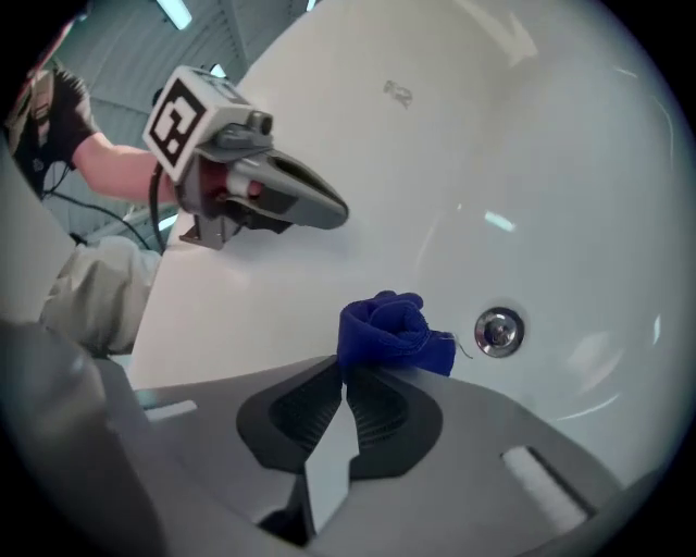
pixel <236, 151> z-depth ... 9.5 cm
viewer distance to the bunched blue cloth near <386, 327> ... 9.6 cm
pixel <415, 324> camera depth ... 9.4 cm
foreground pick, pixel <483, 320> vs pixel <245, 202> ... pixel <245, 202>
